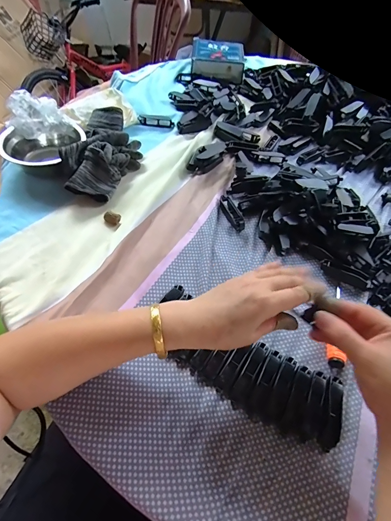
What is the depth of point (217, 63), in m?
0.787
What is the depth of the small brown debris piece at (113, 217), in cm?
45.8
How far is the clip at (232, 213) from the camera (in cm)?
48.3
